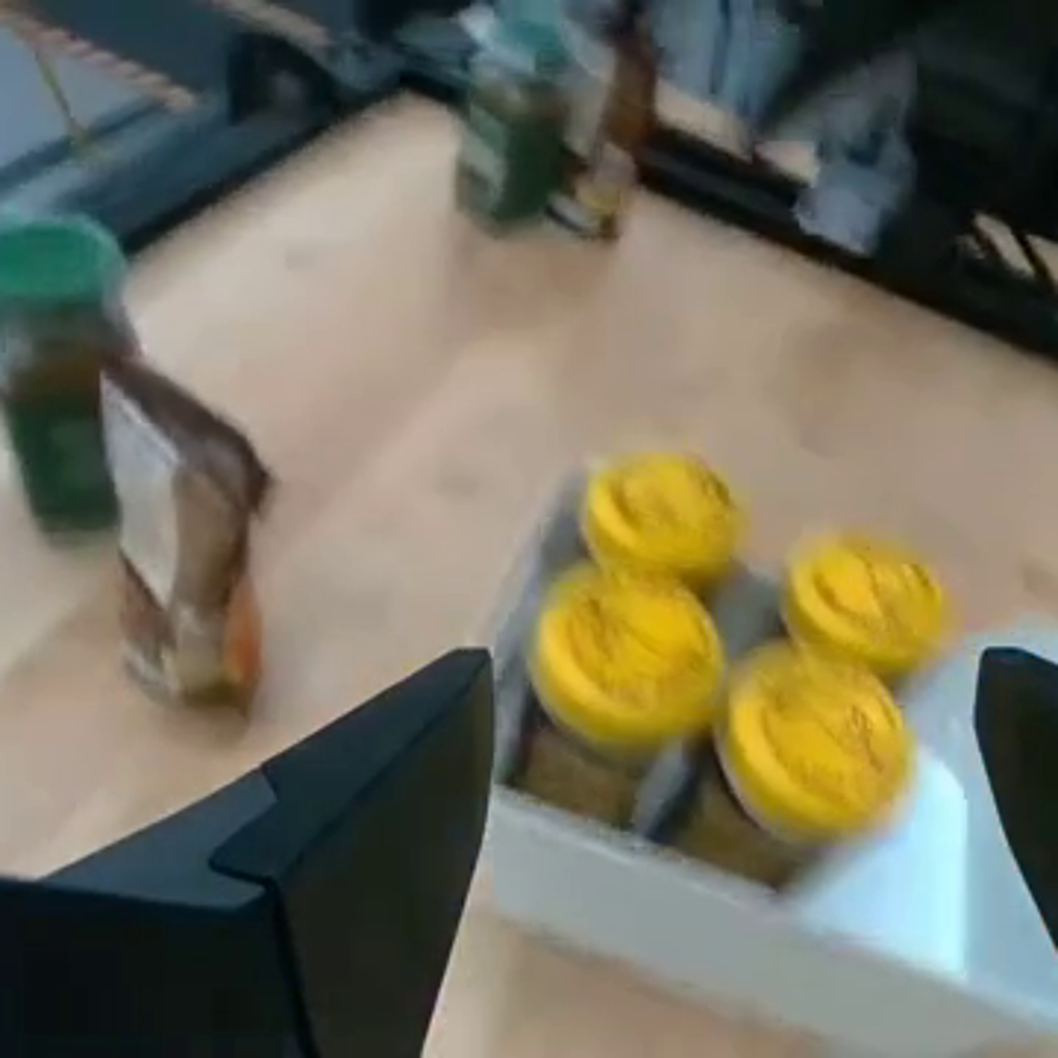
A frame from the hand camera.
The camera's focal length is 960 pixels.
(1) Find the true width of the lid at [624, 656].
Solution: 45 mm
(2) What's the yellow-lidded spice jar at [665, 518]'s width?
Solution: 44 mm
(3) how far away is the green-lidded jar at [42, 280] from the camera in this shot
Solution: 277 mm
